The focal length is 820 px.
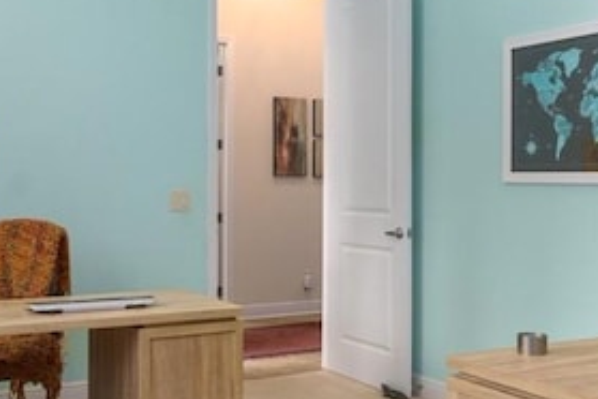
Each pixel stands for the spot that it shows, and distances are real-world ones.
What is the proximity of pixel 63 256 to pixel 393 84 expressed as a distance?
206 centimetres

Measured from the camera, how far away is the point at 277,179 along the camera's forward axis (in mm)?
6918

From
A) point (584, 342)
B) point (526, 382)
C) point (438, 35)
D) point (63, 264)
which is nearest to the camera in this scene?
point (526, 382)

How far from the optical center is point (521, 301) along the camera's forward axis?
3838 mm

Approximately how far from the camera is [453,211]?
424cm

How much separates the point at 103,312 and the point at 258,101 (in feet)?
14.0

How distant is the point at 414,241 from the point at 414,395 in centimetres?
83

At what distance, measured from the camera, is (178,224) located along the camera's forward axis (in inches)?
180

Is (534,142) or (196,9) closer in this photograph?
(534,142)

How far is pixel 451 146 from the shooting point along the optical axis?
4.25 meters

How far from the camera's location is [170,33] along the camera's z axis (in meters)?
4.53

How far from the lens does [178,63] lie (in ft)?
15.0

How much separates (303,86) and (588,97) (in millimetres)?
3783

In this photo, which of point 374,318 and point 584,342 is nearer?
point 584,342

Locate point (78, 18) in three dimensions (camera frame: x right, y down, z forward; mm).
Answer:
(-1160, -951, 4271)

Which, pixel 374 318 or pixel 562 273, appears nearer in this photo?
pixel 562 273

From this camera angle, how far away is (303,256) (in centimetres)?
705

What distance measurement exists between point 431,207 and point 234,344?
6.02 feet

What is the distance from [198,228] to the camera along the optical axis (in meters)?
4.63

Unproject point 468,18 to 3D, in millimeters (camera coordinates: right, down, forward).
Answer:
(850, -912, 4122)

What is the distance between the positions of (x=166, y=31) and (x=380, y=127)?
1304 millimetres

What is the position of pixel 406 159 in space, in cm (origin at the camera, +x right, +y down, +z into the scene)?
(57, -21, 438)

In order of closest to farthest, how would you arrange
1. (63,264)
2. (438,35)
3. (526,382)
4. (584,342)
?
1. (526,382)
2. (584,342)
3. (63,264)
4. (438,35)
